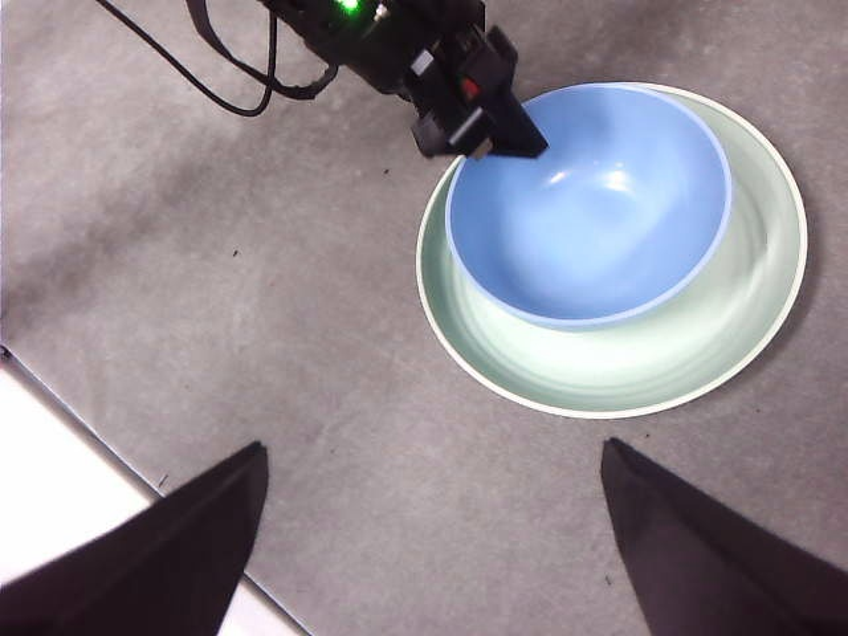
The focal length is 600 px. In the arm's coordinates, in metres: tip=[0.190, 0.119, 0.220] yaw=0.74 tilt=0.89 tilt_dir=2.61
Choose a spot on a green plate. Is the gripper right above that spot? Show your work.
Green plate: at (652, 363)
Going straight down, the gripper lands at: (570, 551)
Offset right in the image ≈ 0.052 m
Offset up in the image ≈ 0.089 m
Image right, in the arm's axes = (cos(yaw), sin(yaw)) = (cos(0.74), sin(0.74)) = (0.738, 0.674)
Image up, in the arm's axes = (-sin(yaw), cos(yaw)) = (-0.674, 0.738)
Move = offset right · image right + offset up · image up = 0.052 · (0.738, 0.674) + 0.089 · (-0.674, 0.738) = (-0.022, 0.101) m
Goal = tip + move = (0.190, 0.119) + (-0.022, 0.101) = (0.168, 0.220) m
Distance to move = √((-0.022)² + 0.101²) = 0.103 m
Lined up (within 0.02 m)? 0.103 ≥ 0.02, so no
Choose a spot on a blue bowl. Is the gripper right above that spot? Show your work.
Blue bowl: at (584, 235)
Going straight down, the gripper lands at: (570, 551)
Offset right in the image ≈ 0.027 m
Offset up in the image ≈ 0.173 m
Image right, in the arm's axes = (cos(yaw), sin(yaw)) = (cos(0.74), sin(0.74)) = (0.738, 0.674)
Image up, in the arm's axes = (-sin(yaw), cos(yaw)) = (-0.674, 0.738)
Move = offset right · image right + offset up · image up = 0.027 · (0.738, 0.674) + 0.173 · (-0.674, 0.738) = (-0.097, 0.146) m
Goal = tip + move = (0.190, 0.119) + (-0.097, 0.146) = (0.093, 0.265) m
Distance to move = √((-0.097)² + 0.146²) = 0.175 m
Lined up (within 0.02 m)? 0.175 ≥ 0.02, so no
